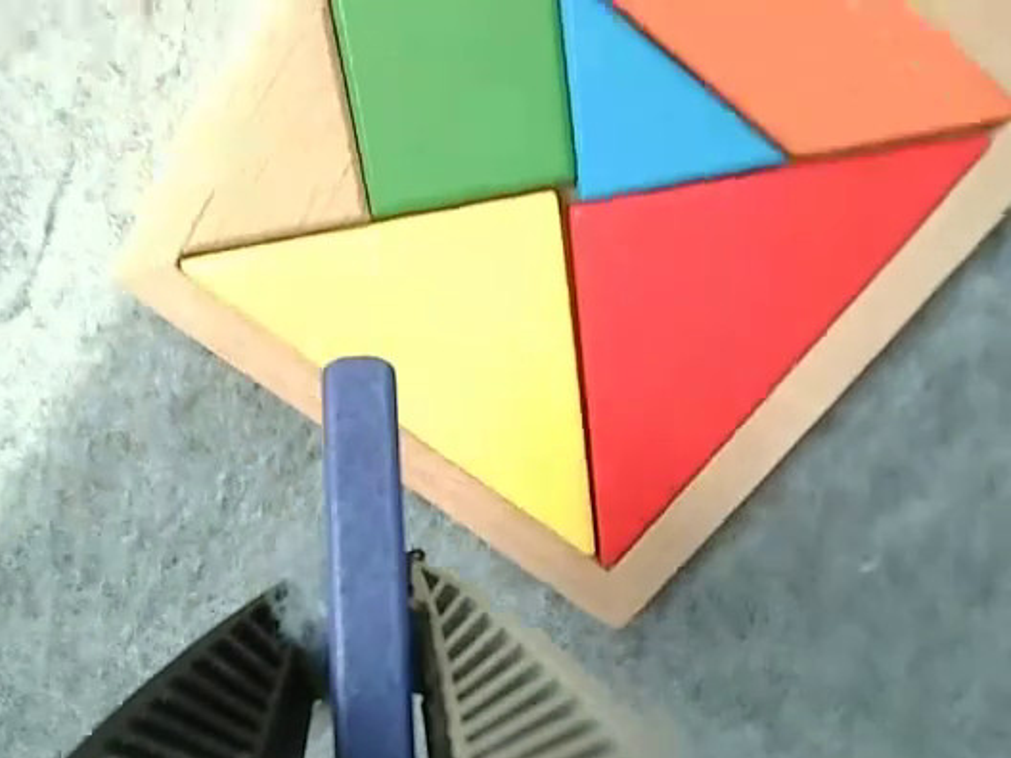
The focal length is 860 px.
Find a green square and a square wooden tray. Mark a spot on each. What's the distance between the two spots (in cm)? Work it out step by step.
Green square: pixel (456, 98), depth ≈ 14.2 cm
Square wooden tray: pixel (247, 339), depth ≈ 16.1 cm
Difference in the image plane ≈ 5.3 cm
Depth difference = 16.1 - 14.2 = 1.9 cm
Distance = √(difference in the image plane² + depth difference²) = √(5.3² + 1.9²) = 5.6 cm
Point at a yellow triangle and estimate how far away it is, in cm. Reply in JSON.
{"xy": [437, 326], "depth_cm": 15.7}
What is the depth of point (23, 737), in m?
0.212
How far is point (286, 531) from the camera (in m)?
0.185
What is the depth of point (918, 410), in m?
0.165
